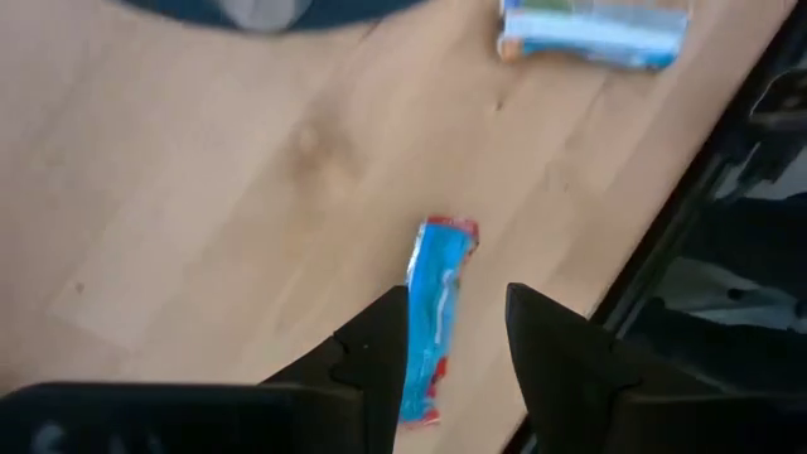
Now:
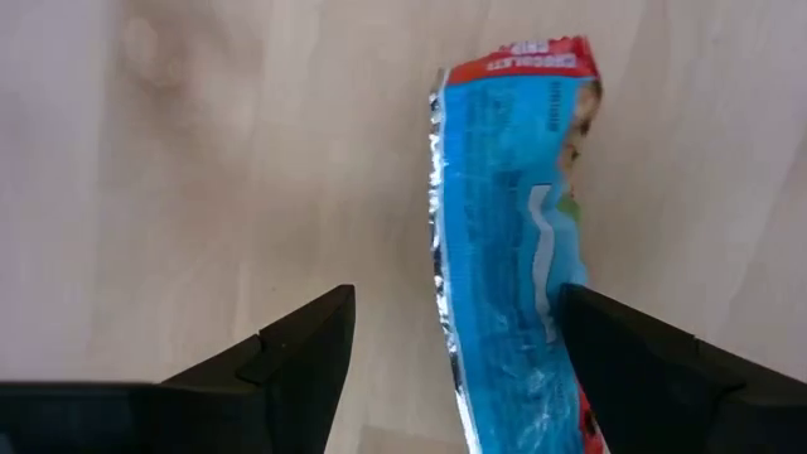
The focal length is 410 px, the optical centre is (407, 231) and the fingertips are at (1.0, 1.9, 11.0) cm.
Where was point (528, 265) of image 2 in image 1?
[436, 303]
